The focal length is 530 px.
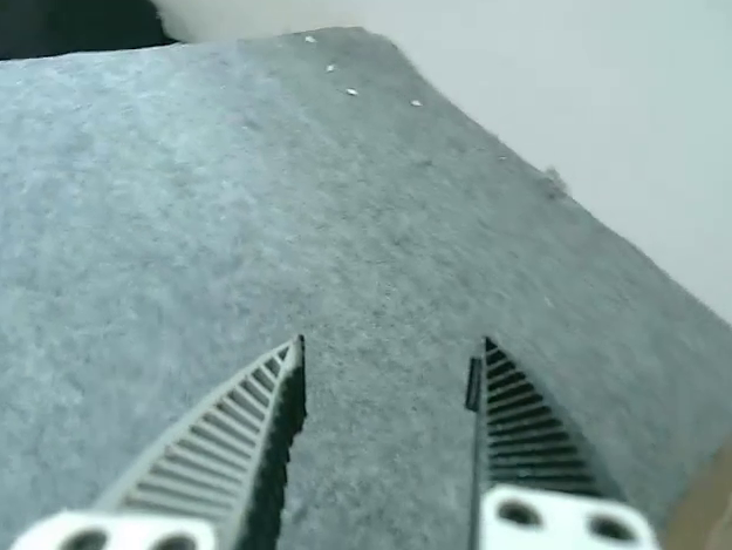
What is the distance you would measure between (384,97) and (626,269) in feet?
0.860

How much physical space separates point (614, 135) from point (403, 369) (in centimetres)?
29.2

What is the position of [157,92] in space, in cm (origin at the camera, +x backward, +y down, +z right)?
(-40.6, -14.0, -15.9)

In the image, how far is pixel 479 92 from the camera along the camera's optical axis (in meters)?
0.520

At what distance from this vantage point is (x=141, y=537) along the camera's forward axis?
70 mm

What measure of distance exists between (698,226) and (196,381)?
1.308 ft

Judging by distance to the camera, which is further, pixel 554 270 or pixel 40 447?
pixel 554 270

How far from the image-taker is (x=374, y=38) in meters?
0.570

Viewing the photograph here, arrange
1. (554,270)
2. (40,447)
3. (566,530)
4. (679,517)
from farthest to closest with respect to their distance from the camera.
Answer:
1. (554,270)
2. (679,517)
3. (40,447)
4. (566,530)

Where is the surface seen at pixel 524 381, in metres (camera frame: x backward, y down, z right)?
(-0.107, 0.022, 0.032)

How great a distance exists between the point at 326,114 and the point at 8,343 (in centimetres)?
29.9

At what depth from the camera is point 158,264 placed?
0.993 feet

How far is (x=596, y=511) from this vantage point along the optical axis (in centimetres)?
7.5

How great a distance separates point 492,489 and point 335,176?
34.1 cm

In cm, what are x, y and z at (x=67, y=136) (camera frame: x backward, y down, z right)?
(-34.7, -9.0, -19.5)

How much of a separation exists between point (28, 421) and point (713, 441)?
390mm

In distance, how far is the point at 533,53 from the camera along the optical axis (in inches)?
18.59

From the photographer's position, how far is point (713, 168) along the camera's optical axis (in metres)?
0.407

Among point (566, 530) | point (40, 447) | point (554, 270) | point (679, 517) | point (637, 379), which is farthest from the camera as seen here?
point (554, 270)

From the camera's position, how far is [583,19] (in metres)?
0.434

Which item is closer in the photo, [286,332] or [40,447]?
[40,447]

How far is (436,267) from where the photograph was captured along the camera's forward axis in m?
0.370

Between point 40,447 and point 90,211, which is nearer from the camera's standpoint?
point 40,447
